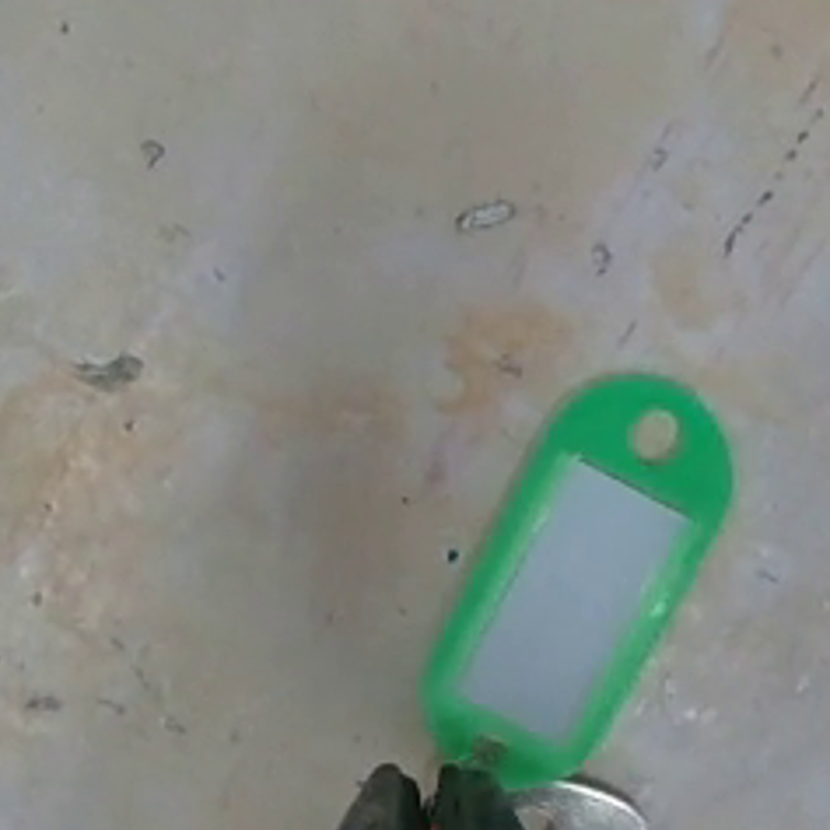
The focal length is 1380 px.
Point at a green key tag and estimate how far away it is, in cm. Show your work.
Position in the image: (618, 506)
Edges: (491, 533), (665, 625)
Size in the image = √((665 - 491)² + (625 - 533)²) = 197 px
Physical size ≈ 2.2 cm
Depth = focal length × physical size / size in the image = 1380 × 2.2 / 197 = 15.4 cm
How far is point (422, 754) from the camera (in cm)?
15.7
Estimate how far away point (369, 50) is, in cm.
14.0
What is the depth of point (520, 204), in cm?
14.5
